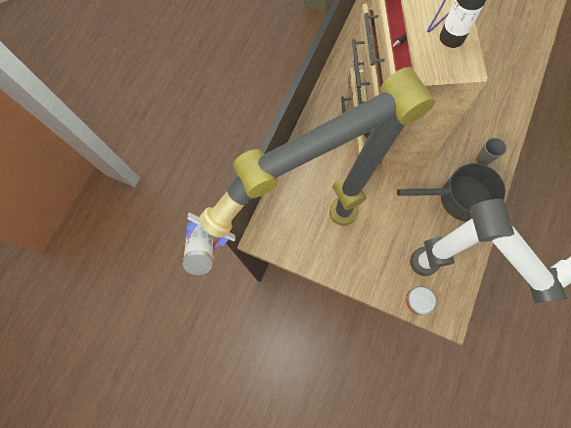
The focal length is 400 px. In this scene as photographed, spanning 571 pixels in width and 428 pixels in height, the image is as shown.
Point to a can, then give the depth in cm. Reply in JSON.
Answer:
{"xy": [420, 300], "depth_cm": 123.0}

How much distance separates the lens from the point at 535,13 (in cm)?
156.0

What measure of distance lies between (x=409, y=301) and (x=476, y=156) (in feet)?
1.855

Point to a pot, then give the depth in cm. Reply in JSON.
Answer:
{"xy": [464, 190], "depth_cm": 135.9}

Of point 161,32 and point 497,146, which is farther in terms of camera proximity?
point 161,32

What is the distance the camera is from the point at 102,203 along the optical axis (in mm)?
2248

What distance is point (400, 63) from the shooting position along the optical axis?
41.82 inches

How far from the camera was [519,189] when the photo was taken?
215.7 centimetres

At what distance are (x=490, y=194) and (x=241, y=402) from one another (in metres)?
1.419

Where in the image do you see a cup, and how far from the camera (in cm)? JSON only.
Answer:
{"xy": [494, 149], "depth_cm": 135.4}

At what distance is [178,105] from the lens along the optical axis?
241.3 centimetres

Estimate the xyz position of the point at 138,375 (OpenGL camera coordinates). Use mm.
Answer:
(-717, -788, -1971)

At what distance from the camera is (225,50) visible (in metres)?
2.514

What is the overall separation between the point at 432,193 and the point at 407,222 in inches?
5.22

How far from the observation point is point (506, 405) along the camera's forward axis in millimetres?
1858

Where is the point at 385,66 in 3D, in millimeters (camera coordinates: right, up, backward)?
(251, 368, -1012)

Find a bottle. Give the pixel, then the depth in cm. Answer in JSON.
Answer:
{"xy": [198, 252], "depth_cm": 89.0}

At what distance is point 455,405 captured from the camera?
186.8cm

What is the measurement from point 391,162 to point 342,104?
10.77 inches

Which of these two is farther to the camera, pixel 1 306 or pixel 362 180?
pixel 1 306
